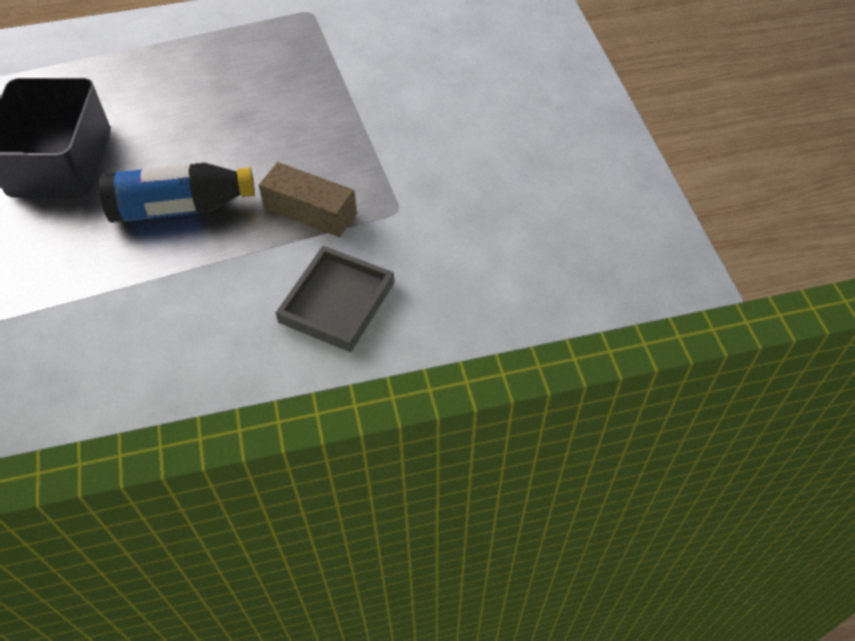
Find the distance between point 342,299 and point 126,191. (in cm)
24.5
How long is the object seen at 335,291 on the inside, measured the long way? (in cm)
7.9
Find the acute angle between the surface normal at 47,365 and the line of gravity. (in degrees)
0
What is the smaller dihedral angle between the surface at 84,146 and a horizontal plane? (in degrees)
90
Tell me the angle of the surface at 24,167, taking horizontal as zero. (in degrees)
90
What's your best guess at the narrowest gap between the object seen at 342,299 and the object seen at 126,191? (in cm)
9.9
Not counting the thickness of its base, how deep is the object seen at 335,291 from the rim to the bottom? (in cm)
1.2
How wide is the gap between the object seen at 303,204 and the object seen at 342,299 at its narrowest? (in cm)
2.7
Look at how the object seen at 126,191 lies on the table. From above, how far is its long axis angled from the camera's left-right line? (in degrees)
9
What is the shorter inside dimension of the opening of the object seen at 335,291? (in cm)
6.8
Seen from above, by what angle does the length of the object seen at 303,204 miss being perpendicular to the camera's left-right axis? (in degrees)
63
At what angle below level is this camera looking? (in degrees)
55
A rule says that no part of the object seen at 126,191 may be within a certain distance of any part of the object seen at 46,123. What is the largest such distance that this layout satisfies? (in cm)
3.0
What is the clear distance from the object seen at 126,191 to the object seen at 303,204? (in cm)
0.7
